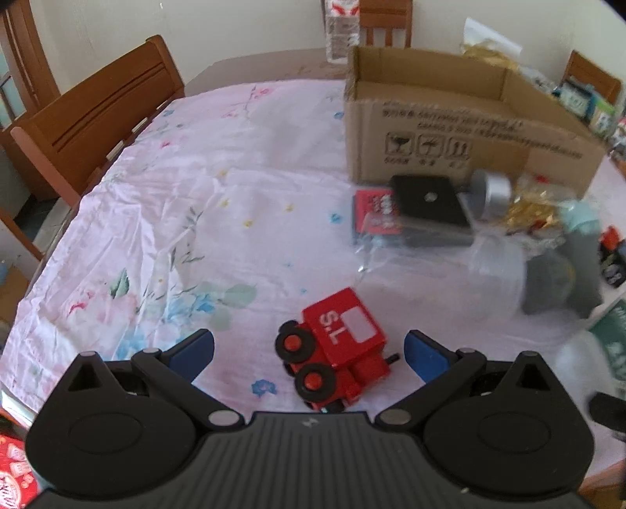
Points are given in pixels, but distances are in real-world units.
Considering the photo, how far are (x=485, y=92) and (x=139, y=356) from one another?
0.51 metres

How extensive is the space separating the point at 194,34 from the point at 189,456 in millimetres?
1557

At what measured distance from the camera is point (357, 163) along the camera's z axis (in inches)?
8.51

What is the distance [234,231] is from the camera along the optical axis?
0.700ft

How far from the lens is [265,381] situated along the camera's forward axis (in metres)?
0.15

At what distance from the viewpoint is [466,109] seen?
0.16 meters

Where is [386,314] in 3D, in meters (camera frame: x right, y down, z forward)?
(0.046, 0.030, 0.167)

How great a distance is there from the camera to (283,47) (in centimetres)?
106.4

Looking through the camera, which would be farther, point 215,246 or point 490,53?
point 490,53

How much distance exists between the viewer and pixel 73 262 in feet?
0.70

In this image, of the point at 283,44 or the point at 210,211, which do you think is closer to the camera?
the point at 210,211

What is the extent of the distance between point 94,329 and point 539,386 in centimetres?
25.8

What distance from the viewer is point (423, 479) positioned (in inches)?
1.54

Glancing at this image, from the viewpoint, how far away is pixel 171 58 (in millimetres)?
464

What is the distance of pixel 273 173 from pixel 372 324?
6.74 inches

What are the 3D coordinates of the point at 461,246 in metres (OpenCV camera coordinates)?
(0.105, -0.011, 0.181)

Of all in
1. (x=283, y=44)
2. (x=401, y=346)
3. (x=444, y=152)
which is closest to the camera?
(x=401, y=346)

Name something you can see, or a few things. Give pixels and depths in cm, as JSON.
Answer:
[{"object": "red toy train", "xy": [336, 348], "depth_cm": 13.0}]
